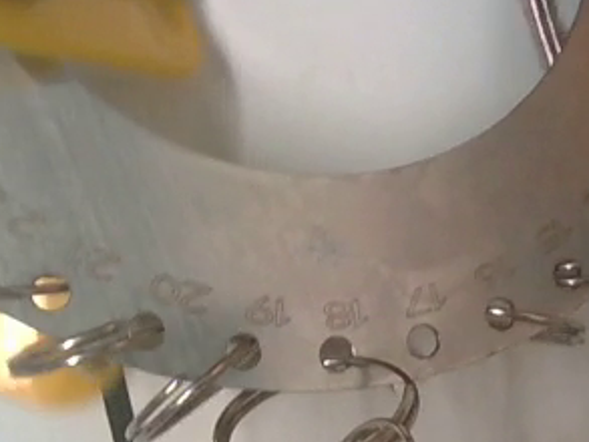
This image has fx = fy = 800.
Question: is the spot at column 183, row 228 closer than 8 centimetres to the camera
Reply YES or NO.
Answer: NO.

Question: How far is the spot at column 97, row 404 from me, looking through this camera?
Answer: 12.6 centimetres.

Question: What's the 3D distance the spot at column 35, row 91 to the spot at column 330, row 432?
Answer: 6.9 centimetres.

